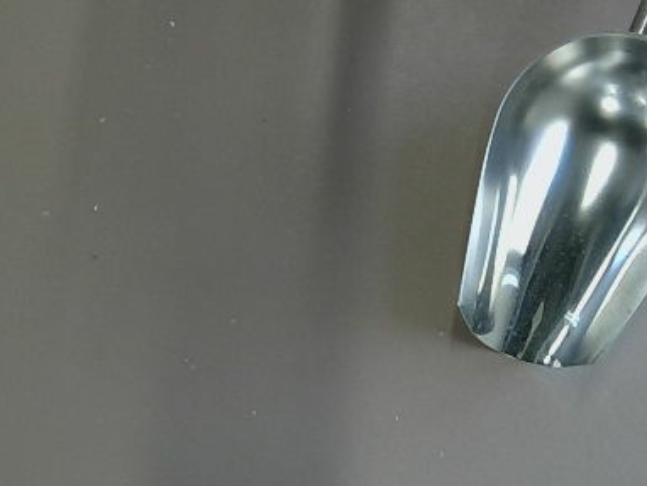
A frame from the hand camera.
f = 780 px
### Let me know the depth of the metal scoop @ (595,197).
Close to 34.5 cm.

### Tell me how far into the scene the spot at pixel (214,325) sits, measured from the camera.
The camera is 37.7 cm from the spot at pixel (214,325).

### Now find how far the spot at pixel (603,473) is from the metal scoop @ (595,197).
It's about 12.8 cm.

